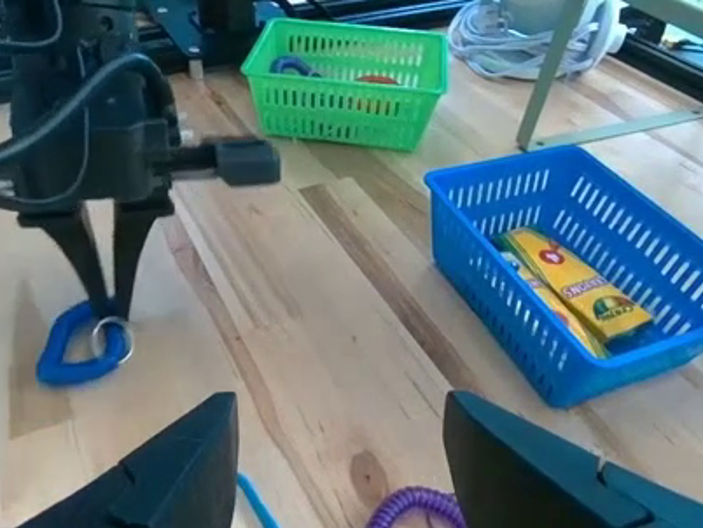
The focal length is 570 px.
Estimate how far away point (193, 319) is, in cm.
32.6
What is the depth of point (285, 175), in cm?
42.7
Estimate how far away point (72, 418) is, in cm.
27.8
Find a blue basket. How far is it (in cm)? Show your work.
Position in the image: (595, 271)
Edges: (492, 329), (653, 203)
Size in pixels = √((653 − 492)² + (329 − 203)²) = 204 px
Actual size ≈ 11.8 cm
Distance from the camera = focal length × actual size / size in pixels = 570 × 11.8 / 204 = 33.0 cm
